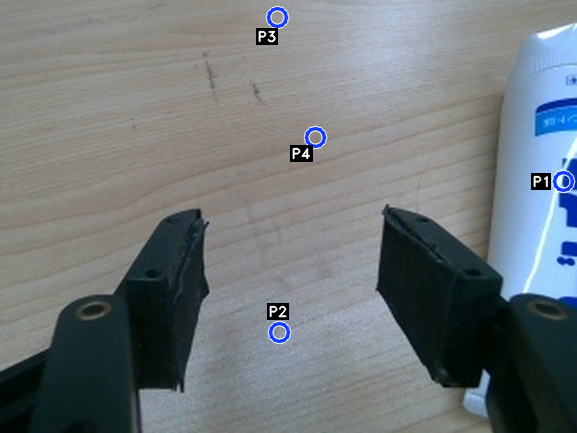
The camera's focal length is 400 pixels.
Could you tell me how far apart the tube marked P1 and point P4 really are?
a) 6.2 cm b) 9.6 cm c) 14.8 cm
b) 9.6 cm
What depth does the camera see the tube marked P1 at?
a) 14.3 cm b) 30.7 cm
a) 14.3 cm
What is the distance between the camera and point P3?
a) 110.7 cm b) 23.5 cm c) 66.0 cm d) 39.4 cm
b) 23.5 cm
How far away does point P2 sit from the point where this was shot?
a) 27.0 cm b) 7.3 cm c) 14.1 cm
c) 14.1 cm
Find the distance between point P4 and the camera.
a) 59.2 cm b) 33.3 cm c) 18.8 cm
c) 18.8 cm
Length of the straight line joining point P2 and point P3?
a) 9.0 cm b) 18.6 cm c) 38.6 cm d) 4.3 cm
b) 18.6 cm
